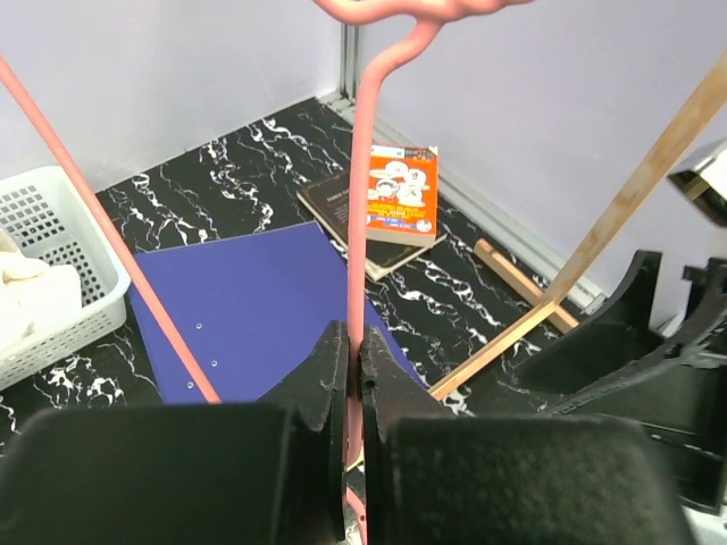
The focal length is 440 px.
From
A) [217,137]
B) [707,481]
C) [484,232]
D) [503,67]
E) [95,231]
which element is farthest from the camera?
[217,137]

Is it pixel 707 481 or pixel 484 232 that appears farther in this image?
pixel 484 232

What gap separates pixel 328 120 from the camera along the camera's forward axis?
0.860 metres

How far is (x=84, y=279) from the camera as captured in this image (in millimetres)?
620

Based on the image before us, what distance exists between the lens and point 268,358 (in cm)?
52.0

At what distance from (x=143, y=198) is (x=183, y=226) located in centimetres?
9.8

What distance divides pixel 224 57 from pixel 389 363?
0.752 meters

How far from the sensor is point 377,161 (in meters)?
0.746

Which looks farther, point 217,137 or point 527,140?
point 217,137

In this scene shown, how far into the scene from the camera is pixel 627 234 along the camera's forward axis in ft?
2.095

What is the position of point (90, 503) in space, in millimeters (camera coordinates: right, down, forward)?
(-23, 19, 36)

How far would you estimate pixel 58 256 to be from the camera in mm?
637

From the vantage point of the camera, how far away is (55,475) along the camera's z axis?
3.7cm

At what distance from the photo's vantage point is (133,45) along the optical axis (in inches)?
23.99

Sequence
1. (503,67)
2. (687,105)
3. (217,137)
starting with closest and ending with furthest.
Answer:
(687,105), (503,67), (217,137)

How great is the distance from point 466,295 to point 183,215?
460 millimetres

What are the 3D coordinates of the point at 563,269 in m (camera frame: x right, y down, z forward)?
(0.253, -0.009, 0.562)

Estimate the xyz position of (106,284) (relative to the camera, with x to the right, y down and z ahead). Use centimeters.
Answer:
(-36.1, 1.1, 61.2)

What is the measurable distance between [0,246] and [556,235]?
2.702 ft

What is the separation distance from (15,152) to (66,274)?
0.184 metres

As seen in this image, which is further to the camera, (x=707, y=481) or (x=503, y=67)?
(x=503, y=67)

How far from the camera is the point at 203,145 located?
79.9cm

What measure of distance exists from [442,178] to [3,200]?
0.671 m
